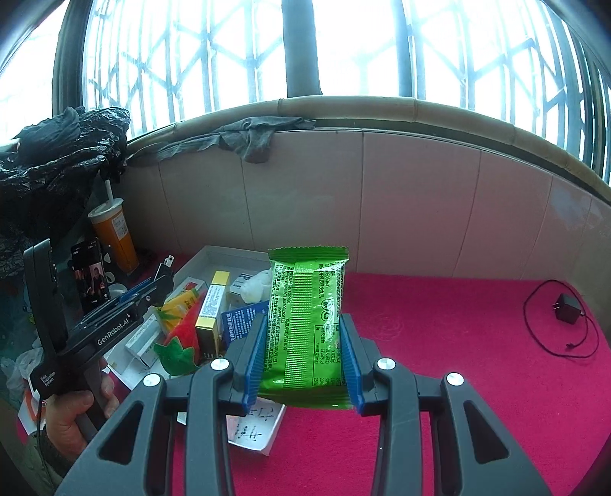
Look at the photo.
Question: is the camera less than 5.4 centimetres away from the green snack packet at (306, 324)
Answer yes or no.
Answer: No.

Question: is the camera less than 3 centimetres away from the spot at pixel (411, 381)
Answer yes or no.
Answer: No.

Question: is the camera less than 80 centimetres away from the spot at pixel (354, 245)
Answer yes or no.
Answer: Yes.

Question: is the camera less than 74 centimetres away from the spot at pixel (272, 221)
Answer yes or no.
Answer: Yes.

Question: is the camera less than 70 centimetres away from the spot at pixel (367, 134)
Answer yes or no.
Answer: Yes.

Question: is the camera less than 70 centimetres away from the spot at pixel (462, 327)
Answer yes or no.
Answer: Yes.

